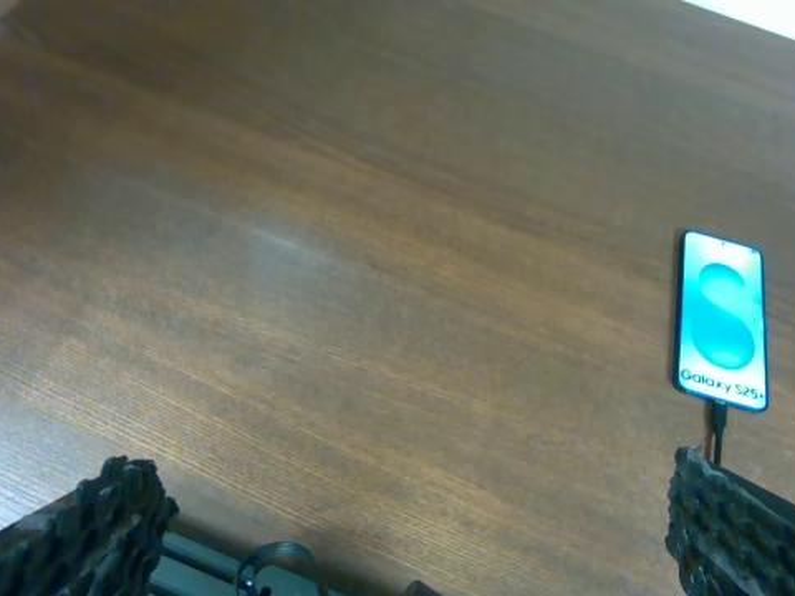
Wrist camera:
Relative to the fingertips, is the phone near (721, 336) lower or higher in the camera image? Higher.
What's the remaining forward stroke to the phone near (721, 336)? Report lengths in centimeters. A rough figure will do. About 32 cm.
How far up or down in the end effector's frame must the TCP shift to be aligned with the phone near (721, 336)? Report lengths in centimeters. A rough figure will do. Down 15 cm.
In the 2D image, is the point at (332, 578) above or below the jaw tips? Below.
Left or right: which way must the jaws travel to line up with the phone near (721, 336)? Right.
